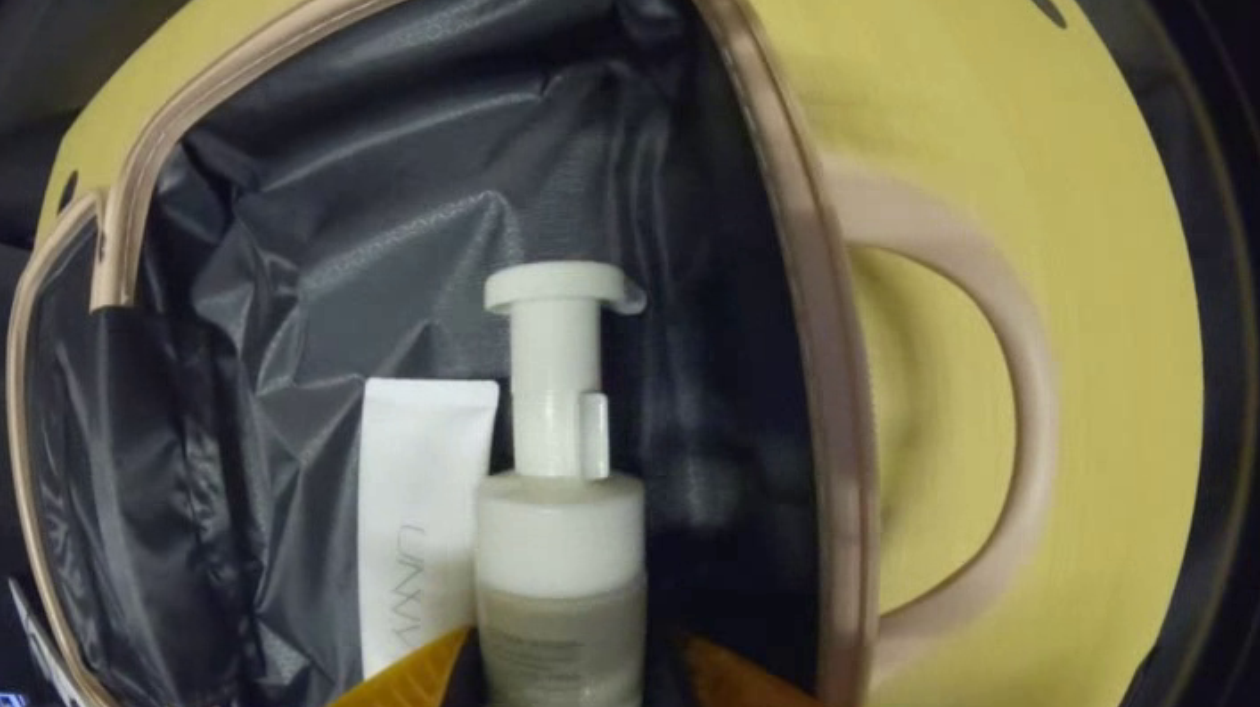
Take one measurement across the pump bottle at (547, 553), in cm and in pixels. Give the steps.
Real span ≈ 3.6 cm
Endpoints: (474, 556), (645, 550)
Span in pixels = sqrt((645 - 474)^2 + (556 - 550)^2) = 171 px
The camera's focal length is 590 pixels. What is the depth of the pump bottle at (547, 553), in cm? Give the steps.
Distance from the camera = focal length * real span / span in pixels = 590 * 3.6 / 171 = 12.4 cm
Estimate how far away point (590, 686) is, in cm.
11.6
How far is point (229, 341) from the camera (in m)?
0.222
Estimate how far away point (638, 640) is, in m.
0.124
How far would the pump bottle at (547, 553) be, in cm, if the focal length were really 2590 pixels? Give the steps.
Distance from the camera = focal length * real span / span in pixels = 2590 * 3.6 / 171 = 54.5 cm
